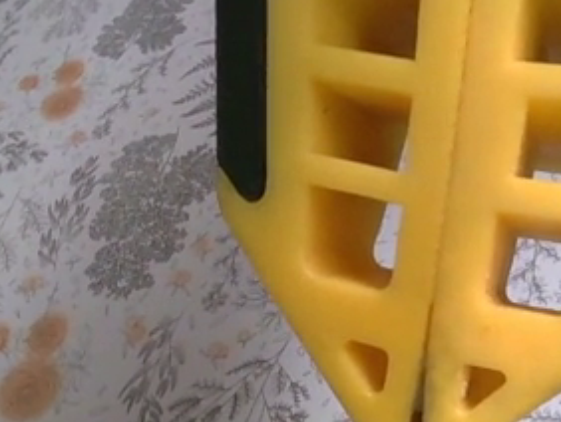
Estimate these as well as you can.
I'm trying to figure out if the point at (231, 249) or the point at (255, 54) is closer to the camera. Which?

the point at (255, 54)

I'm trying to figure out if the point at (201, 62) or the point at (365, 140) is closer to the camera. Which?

the point at (365, 140)

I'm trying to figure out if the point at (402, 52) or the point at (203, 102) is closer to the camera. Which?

the point at (402, 52)

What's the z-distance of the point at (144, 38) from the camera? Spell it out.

twenty-nine inches

